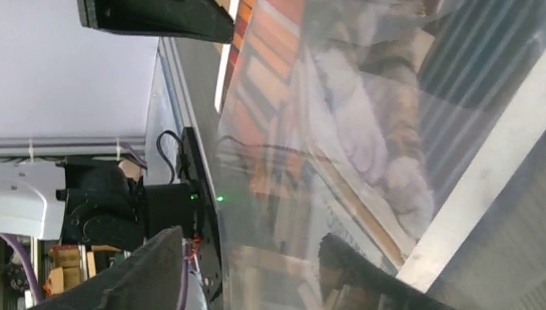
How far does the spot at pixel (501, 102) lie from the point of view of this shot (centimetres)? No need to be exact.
15 cm
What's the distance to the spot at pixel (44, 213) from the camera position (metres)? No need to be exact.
0.38 m
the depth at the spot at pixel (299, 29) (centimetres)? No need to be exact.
28 cm
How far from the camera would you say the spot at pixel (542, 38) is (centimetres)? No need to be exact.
14 cm
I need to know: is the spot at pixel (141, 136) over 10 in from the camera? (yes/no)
yes
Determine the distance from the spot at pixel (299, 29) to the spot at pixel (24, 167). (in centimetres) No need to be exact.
29 cm
